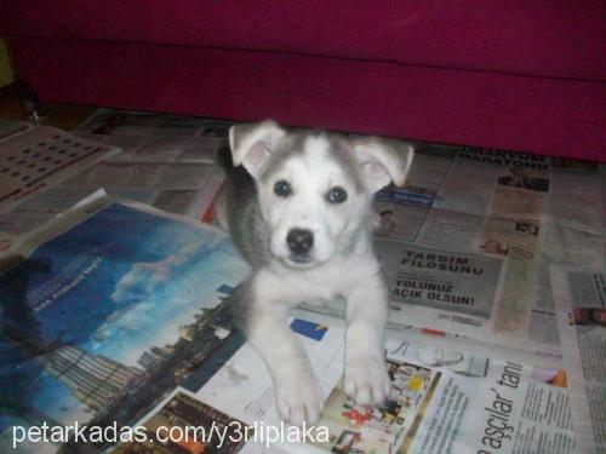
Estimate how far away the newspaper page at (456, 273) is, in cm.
72.4
